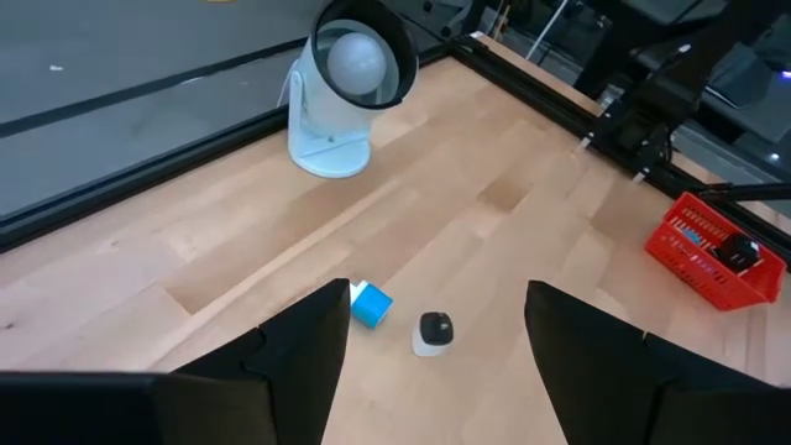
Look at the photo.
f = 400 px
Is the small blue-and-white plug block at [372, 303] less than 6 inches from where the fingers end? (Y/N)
N
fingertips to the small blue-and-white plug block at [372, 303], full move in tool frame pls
left by 1.4 inches / down by 5.3 inches / forward by 8.7 inches
